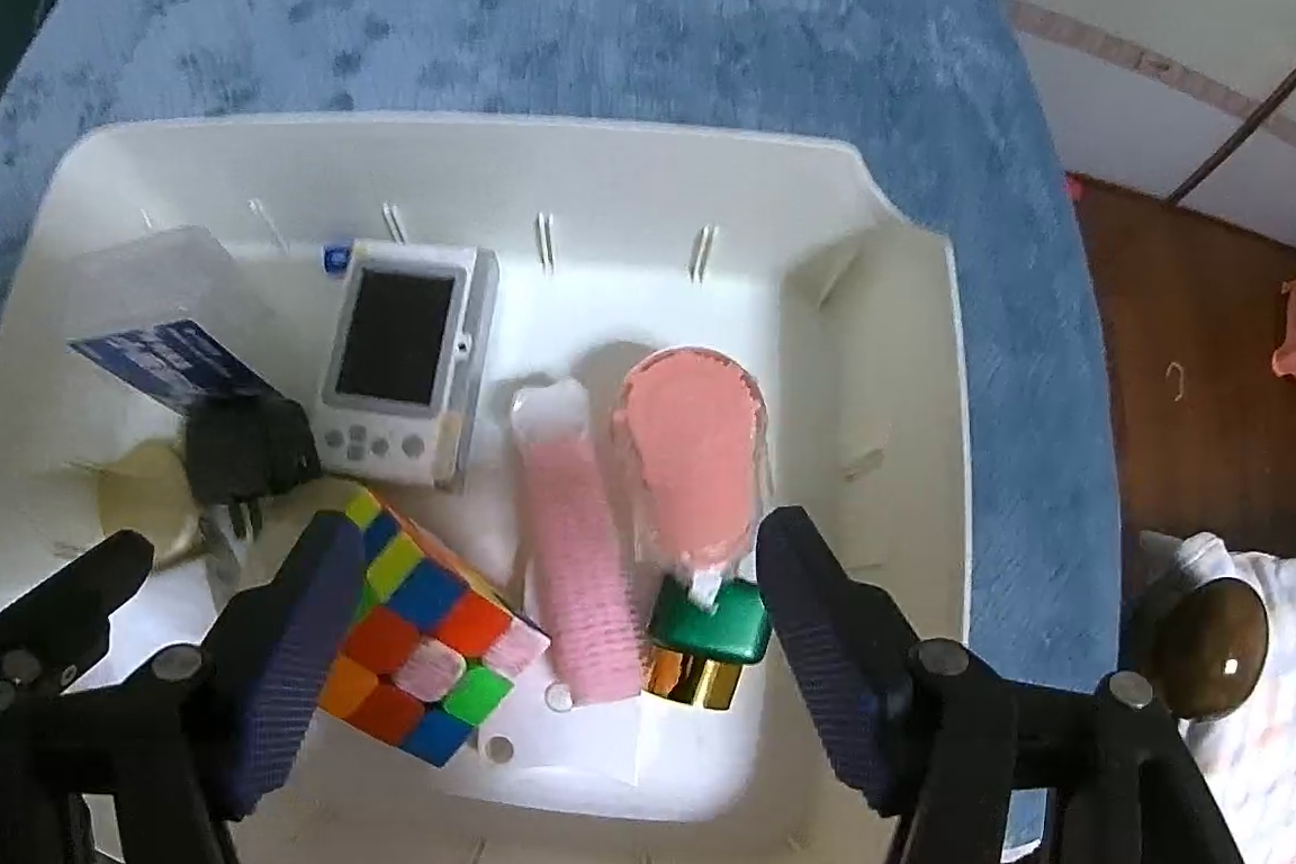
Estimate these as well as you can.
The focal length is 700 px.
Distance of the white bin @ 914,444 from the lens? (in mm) 179 mm
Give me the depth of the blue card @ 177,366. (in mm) 199 mm
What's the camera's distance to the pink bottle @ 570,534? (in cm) 19.5 cm
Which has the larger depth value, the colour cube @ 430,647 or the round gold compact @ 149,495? the round gold compact
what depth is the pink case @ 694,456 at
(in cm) 19.4 cm
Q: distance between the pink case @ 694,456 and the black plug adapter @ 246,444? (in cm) 14.2 cm
